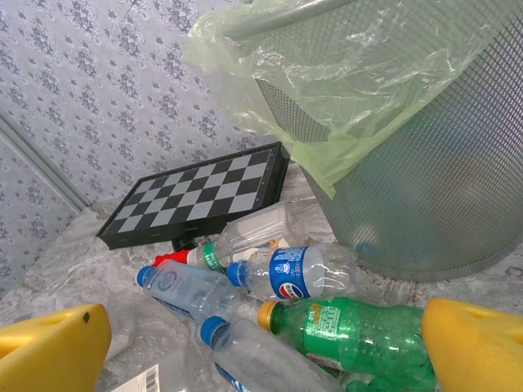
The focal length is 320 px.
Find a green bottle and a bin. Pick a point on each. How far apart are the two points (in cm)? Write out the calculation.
Green bottle: pixel (359, 334), depth ≈ 25.5 cm
Bin: pixel (433, 188), depth ≈ 23.8 cm
Offset across the image ≈ 12.8 cm
Depth offset = 25.5 - 23.8 = 1.7 cm
Total distance = sqrt(offset across the image^2 + depth offset^2) = sqrt(12.8^2 + 1.7^2) = 12.9 cm
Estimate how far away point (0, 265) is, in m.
0.710
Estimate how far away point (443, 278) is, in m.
0.314
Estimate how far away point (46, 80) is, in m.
0.658
